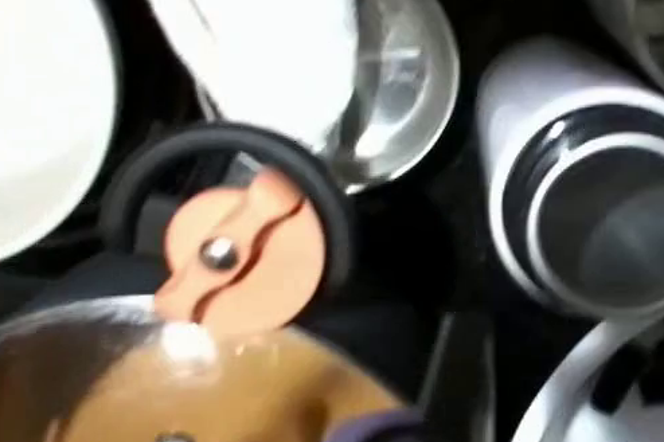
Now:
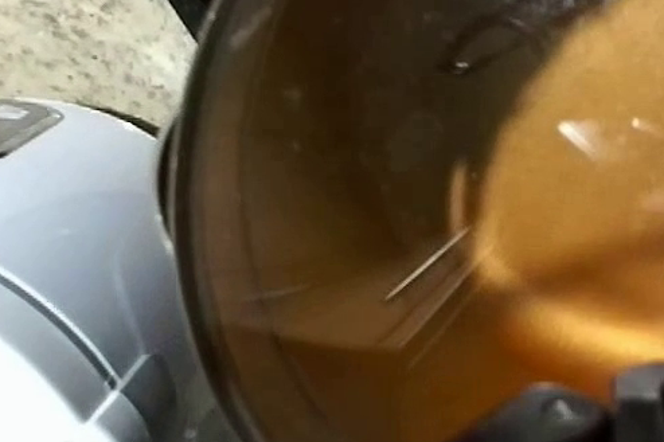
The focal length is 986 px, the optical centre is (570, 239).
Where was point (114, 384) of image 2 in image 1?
out of view
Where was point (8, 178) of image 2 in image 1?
out of view
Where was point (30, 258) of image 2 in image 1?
out of view
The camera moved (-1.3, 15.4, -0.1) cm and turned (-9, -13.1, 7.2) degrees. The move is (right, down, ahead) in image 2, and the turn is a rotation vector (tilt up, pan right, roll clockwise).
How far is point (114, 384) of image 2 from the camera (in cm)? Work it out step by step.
In image 1: out of view, so can't triangulate
Depth ≈ 45.9 cm
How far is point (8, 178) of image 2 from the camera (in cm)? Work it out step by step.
In image 1: out of view, so can't triangulate
Depth ≈ 50.0 cm
